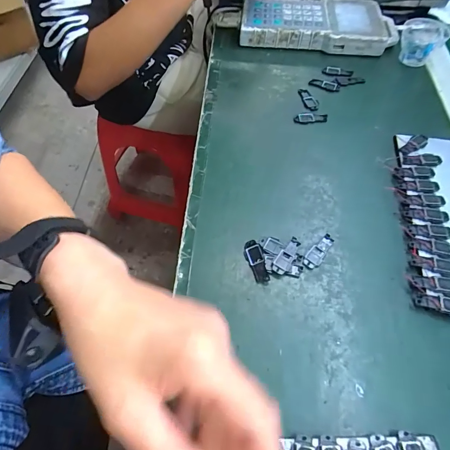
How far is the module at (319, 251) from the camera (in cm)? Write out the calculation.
Edge pixels: (331, 237), (305, 268)
True span ~ 3.7 cm
Span in pixels = sqrt((331 - 305)**2 + (268 - 237)**2) = 40 px
Focal length ~ 350 px
Distance from the camera = focal length * true span / span in pixels = 350 * 3.7 / 40 = 32.4 cm
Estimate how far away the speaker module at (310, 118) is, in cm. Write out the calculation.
Edge pixels: (293, 119), (327, 117)
True span ~ 4.2 cm
Span in pixels = sqrt((327 - 293)**2 + (119 - 117)**2) = 34 px
Distance from the camera = focal length * true span / span in pixels = 350 * 4.2 / 34 = 43.2 cm
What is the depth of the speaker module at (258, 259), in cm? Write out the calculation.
Edge pixels: (249, 240), (263, 284)
True span ~ 4.2 cm
Span in pixels = sqrt((263 - 249)**2 + (284 - 240)**2) = 46 px
Distance from the camera = focal length * true span / span in pixels = 350 * 4.2 / 46 = 32.0 cm
